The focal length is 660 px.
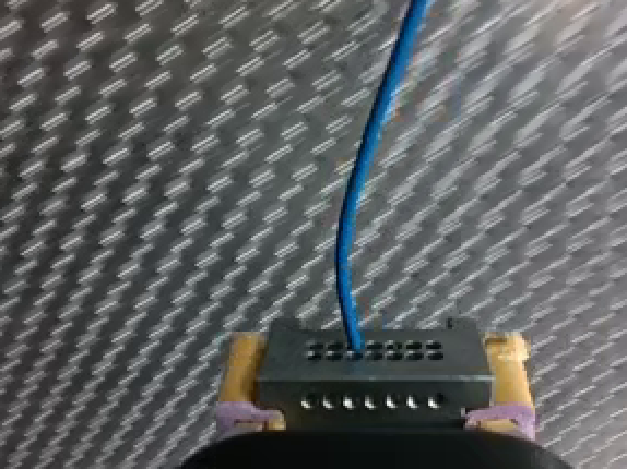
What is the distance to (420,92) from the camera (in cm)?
27.6

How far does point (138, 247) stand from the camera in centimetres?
32.5

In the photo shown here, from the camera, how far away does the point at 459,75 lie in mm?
271

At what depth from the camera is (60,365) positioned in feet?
1.210

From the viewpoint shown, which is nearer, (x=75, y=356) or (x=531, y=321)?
(x=531, y=321)

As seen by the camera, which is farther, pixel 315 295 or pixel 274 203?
pixel 315 295

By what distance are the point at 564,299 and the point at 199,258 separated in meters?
0.184

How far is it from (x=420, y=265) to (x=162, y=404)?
0.172 metres

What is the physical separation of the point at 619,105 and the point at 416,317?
5.49 inches

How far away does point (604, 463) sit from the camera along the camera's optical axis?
383 millimetres

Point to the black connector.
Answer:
(376, 365)

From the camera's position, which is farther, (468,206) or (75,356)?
(75,356)

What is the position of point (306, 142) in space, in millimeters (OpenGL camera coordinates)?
(-3, 40, -291)

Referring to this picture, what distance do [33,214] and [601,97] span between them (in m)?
0.260

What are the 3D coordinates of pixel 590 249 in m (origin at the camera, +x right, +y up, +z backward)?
(0.134, -0.007, -0.309)

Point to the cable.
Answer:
[355, 190]

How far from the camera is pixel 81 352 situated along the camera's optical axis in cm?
36.3

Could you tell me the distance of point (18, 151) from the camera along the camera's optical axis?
0.304 metres

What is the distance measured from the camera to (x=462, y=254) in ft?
1.033
